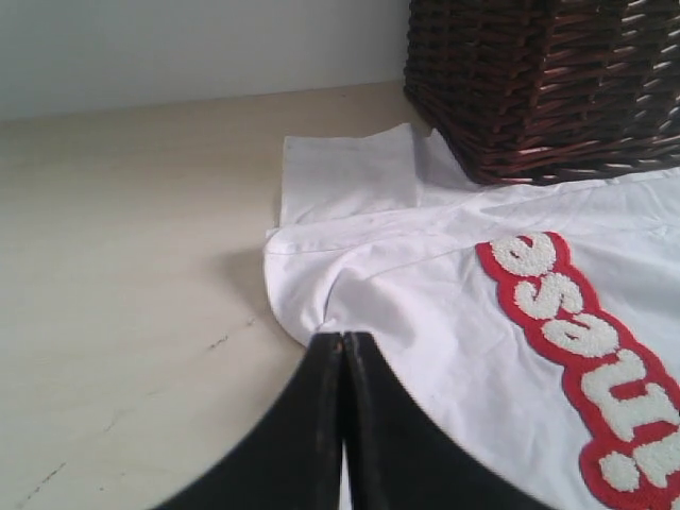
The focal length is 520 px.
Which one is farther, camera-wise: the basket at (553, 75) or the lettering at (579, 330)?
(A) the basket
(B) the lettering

A

